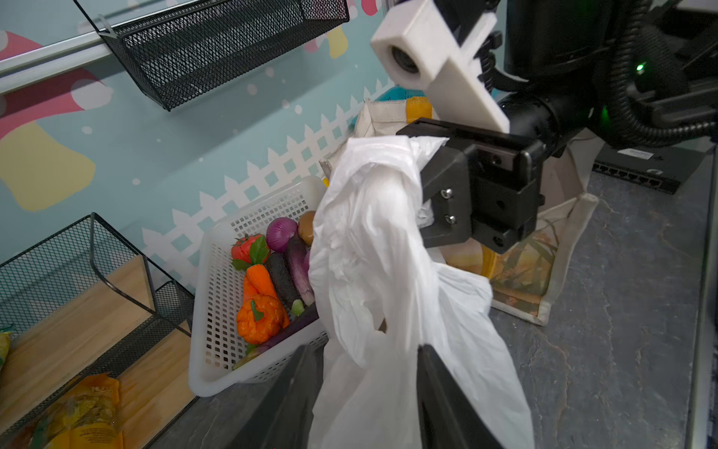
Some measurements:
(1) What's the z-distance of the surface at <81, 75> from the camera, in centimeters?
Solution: about 39.2 cm
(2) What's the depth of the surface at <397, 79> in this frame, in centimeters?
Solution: about 14.0 cm
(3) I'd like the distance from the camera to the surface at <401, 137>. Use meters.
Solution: about 0.124 m
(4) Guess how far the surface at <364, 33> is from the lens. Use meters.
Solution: about 0.730 m
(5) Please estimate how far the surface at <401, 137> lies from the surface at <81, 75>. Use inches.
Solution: about 22.1 in
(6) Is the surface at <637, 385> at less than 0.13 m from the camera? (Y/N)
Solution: N
